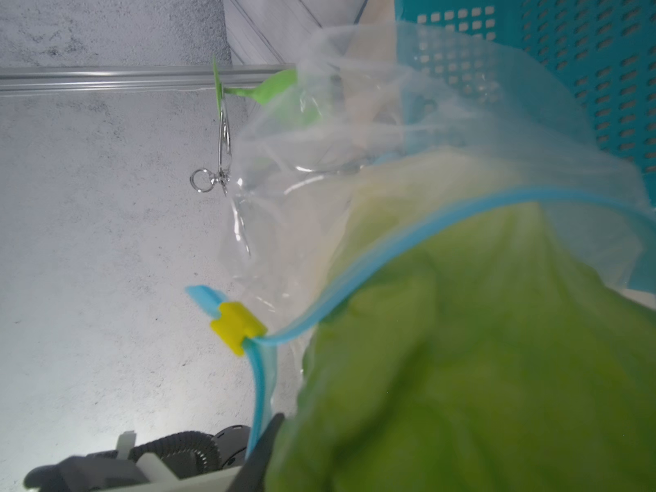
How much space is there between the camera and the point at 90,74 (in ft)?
1.961

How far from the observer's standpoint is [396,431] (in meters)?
0.076

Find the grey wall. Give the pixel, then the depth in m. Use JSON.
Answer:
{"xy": [93, 383], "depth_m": 0.627}

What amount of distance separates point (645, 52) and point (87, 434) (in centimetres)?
101.7

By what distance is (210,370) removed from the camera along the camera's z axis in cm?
69.6

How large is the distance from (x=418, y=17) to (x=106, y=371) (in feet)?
2.714

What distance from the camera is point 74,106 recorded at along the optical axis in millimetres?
619

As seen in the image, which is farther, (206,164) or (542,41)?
(206,164)

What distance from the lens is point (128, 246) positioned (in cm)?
64.4

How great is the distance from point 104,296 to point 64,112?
1.209 feet

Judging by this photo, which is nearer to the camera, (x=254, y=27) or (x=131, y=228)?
(x=254, y=27)

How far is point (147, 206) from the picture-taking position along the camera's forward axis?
2.154 feet

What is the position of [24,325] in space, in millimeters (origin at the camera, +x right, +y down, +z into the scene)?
(-624, 153, 595)

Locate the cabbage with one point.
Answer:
(507, 383)

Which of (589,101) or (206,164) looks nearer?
(589,101)

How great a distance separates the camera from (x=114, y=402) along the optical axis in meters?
0.638

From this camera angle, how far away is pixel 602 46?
20.2 cm

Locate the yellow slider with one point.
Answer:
[237,325]

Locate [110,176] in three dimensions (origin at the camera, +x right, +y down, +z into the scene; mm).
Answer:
(-476, -140, 638)

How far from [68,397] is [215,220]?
0.471 meters
